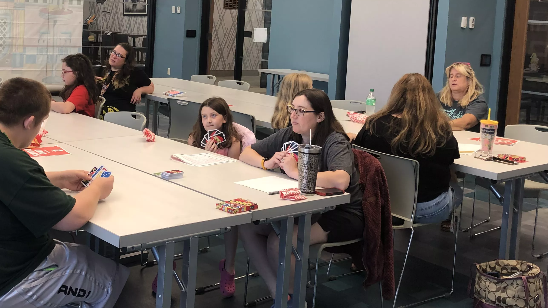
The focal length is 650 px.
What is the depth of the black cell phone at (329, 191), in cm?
273.8
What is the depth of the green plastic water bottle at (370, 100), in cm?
547.7
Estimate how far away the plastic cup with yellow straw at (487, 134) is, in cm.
358.8
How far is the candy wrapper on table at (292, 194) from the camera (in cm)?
260.2
